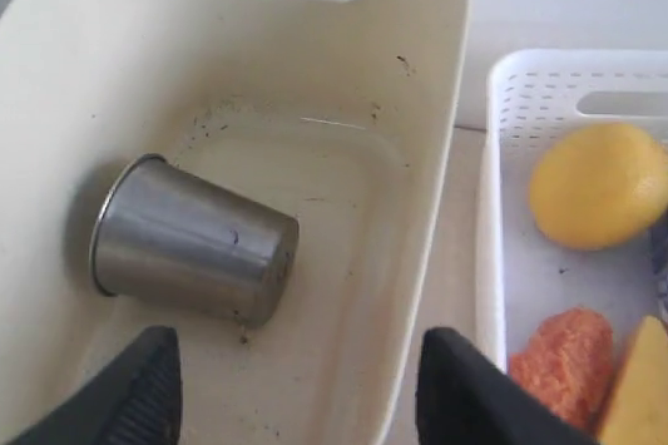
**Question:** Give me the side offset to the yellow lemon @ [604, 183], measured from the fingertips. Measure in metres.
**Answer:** 0.139 metres to the right to line up with the yellow lemon @ [604, 183].

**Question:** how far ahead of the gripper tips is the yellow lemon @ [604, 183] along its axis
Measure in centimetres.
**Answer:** The yellow lemon @ [604, 183] is 16.3 centimetres ahead.

